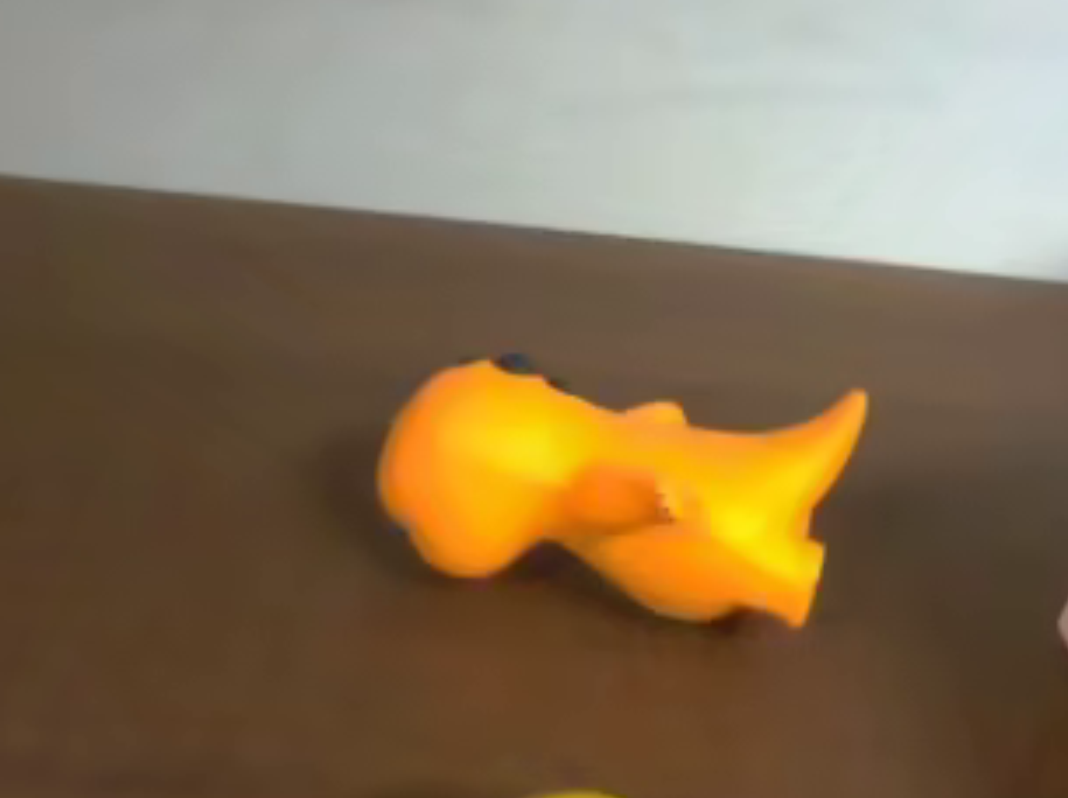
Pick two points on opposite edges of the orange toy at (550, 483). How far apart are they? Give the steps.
Actual span ≈ 13.1 cm
Endpoints: (379, 467), (812, 508)
Span in the image = sqrt((812 - 379)^2 + (508 - 467)^2) = 435 px
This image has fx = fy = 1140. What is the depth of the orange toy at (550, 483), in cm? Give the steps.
Depth = focal length * actual span / span in the image = 1140 * 13.1 / 435 = 34.3 cm
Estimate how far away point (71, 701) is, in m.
0.315
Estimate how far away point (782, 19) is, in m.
0.556
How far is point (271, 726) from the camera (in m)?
0.314
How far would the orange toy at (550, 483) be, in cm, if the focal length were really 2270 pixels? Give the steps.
Depth = focal length * actual span / span in the image = 2270 * 13.1 / 435 = 68.4 cm
